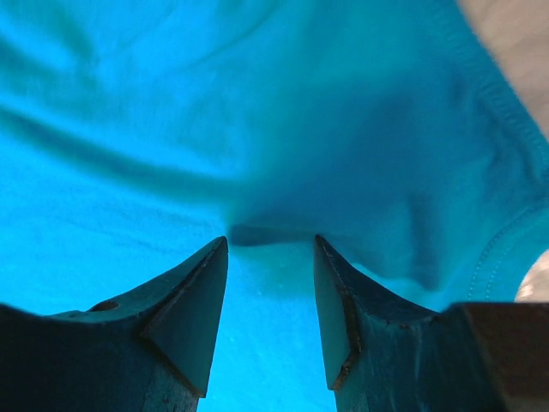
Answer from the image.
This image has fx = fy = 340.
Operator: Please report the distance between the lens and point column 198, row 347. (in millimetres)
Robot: Around 101 mm
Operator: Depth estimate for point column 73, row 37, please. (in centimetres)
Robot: Around 11.7 cm
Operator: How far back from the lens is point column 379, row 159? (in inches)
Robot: Around 4.9 in
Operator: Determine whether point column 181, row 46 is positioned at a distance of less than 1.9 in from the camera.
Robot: No
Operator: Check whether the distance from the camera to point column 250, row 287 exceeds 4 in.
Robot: Yes
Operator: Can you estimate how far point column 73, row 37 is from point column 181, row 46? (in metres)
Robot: Around 0.040 m
